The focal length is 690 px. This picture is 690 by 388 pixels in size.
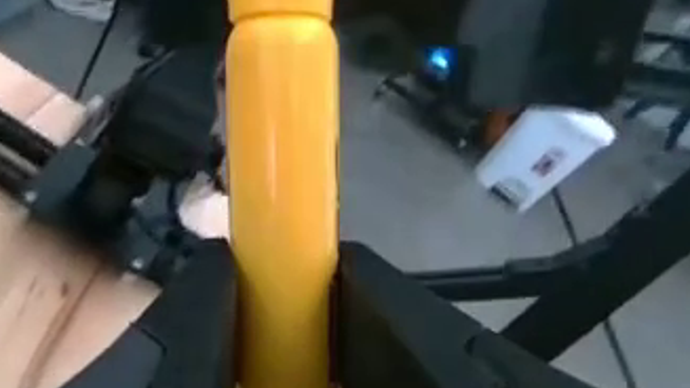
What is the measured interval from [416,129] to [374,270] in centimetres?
395.0

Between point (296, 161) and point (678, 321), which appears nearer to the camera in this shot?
point (296, 161)

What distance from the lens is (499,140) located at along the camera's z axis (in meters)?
4.072

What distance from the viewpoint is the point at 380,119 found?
3778 millimetres

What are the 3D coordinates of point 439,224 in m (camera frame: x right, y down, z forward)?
(0.416, 0.136, 3.242)

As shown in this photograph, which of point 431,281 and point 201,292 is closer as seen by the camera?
point 201,292

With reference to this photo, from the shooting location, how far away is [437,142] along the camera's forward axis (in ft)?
13.301

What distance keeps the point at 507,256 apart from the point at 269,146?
3457mm

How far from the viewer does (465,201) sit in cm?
366.3

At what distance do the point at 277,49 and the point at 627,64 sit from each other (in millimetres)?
112

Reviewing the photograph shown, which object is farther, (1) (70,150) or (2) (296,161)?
(1) (70,150)

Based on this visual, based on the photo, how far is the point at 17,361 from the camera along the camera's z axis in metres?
0.454

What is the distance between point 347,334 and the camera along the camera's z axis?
93 mm

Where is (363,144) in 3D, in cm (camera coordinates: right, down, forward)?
(8.1, -24.4, 339.7)

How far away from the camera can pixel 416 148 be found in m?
3.783

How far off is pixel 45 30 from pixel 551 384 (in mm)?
2798

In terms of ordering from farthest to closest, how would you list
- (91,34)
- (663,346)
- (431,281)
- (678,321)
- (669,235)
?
(678,321), (663,346), (91,34), (431,281), (669,235)

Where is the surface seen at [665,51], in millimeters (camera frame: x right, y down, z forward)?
(80, -37, 188)

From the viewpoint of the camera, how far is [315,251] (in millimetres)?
95

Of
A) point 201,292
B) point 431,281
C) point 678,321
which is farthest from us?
point 678,321

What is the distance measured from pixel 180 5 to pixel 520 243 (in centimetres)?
365.4

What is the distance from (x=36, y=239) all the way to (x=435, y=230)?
2725 millimetres

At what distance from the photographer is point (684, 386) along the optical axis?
3.608 metres
